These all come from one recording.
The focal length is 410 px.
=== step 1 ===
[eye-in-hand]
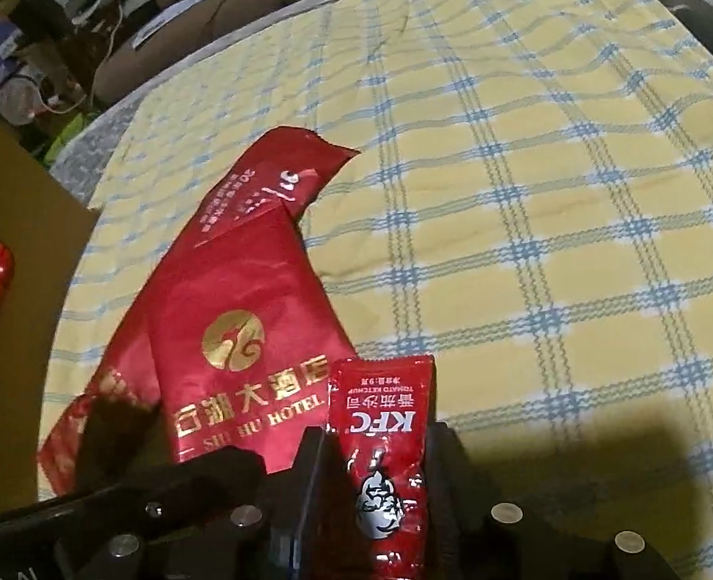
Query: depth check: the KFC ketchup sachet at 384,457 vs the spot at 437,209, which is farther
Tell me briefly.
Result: The spot at 437,209, by depth.
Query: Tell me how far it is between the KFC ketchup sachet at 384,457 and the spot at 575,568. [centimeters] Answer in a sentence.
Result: They're about 6.7 cm apart.
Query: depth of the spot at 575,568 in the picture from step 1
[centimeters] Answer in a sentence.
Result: The depth is 5.7 cm.
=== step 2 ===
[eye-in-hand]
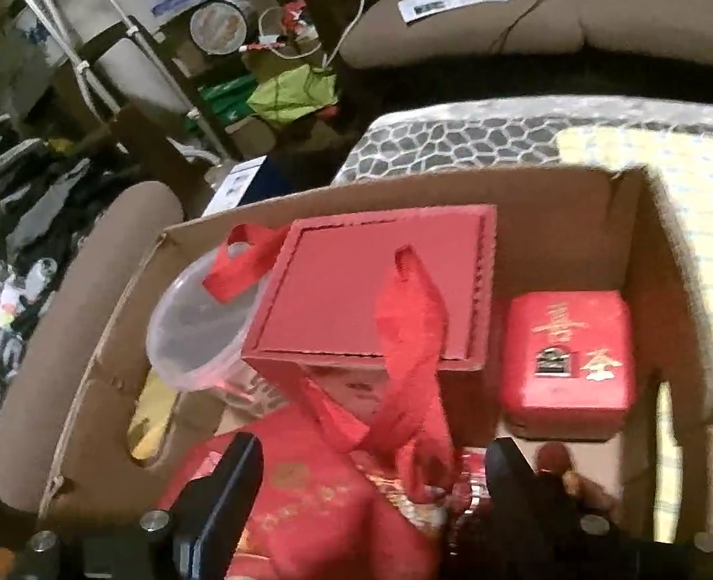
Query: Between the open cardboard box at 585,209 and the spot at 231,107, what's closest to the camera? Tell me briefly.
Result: The open cardboard box at 585,209.
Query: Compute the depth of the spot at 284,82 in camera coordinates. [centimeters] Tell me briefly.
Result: Depth: 115.5 cm.
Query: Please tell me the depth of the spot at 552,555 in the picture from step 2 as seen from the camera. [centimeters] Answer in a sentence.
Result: The depth is 5.9 cm.
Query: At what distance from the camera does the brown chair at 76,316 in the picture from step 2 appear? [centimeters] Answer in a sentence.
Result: It's roughly 61.2 cm from the lens.
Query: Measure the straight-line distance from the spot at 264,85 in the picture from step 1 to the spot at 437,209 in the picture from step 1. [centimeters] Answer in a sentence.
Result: That's roughly 22.0 cm.
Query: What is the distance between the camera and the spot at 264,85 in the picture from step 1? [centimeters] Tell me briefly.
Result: About 30.3 cm from the camera.
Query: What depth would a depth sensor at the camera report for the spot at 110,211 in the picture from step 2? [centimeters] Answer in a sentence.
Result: I'd say 76.6 cm.
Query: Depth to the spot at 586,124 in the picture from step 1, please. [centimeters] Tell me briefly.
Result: 16.1 cm from the camera.
